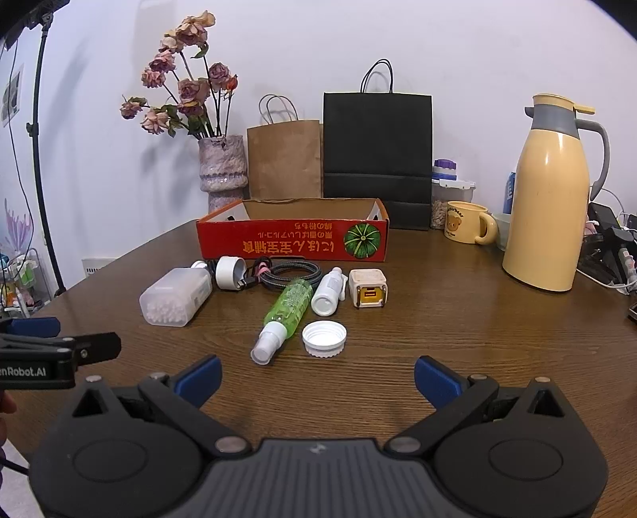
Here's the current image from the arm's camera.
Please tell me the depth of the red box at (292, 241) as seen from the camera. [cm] 48.6
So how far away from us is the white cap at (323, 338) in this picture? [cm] 27.2
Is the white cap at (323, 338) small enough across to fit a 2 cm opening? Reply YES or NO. NO
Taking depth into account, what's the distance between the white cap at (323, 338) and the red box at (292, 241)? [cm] 25.2
